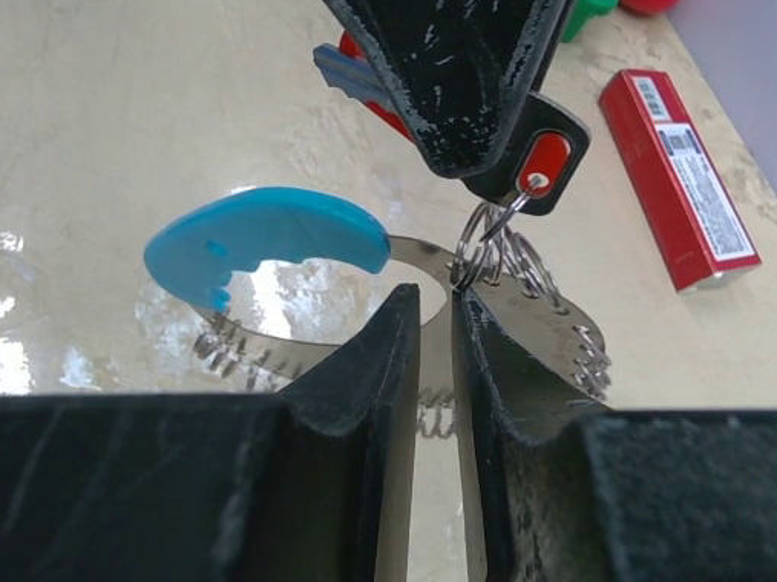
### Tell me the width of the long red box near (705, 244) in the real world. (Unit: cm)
about 6.2 centimeters

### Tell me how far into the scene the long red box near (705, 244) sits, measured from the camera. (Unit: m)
about 0.439 meters

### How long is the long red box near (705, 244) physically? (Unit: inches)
about 7.4 inches

